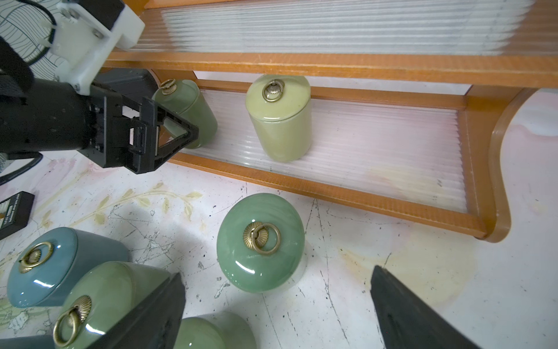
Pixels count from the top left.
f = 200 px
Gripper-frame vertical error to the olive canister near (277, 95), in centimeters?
6.1 cm up.

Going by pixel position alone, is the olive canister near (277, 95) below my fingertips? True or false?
False.

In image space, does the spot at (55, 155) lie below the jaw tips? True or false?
False.

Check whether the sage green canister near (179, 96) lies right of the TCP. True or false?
False

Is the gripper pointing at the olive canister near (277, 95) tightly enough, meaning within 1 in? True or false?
False

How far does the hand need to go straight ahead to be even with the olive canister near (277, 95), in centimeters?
16.5 cm forward.

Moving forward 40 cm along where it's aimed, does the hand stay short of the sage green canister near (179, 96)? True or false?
False

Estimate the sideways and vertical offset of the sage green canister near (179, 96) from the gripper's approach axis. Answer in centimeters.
13.6 cm left, then 5.3 cm up.

